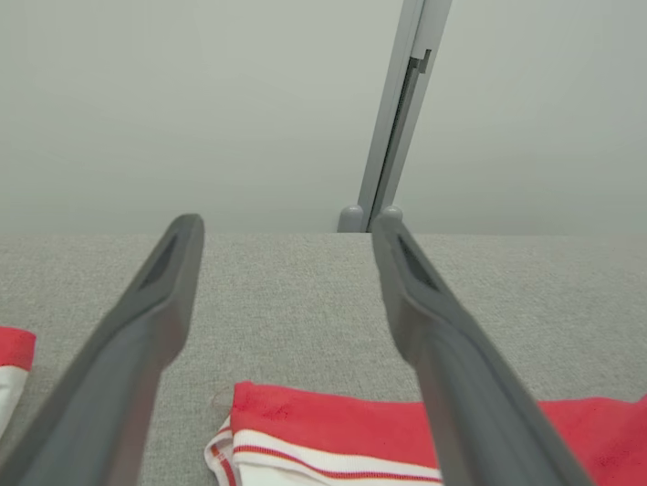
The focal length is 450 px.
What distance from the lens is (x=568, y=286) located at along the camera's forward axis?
410 millimetres

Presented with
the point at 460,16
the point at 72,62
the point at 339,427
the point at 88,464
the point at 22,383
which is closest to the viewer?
the point at 88,464

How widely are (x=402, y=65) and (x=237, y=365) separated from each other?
0.516m

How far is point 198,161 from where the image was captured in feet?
2.145

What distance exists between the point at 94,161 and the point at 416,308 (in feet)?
2.143

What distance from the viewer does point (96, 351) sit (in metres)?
0.069

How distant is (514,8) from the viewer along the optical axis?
2.034 ft

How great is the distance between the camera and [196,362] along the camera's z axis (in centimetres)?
28.0

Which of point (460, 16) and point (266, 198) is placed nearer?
point (460, 16)

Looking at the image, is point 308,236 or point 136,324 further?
point 308,236

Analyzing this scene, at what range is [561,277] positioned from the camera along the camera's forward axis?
0.423 metres

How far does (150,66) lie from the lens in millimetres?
562

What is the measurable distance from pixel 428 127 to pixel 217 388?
563 mm

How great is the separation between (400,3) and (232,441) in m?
0.569

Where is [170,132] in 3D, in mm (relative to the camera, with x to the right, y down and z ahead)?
(-218, -157, 620)

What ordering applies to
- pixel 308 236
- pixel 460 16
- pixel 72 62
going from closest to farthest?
pixel 308 236 < pixel 72 62 < pixel 460 16

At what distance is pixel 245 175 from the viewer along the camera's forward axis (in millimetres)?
682

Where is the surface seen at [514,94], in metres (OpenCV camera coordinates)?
(0.303, -0.235, 0.698)

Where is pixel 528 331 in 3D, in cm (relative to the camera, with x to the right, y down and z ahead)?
(15.4, 6.5, 34.8)

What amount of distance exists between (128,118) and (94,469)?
2.047 feet

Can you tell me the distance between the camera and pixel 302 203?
0.732m

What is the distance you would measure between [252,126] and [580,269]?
1.464 feet
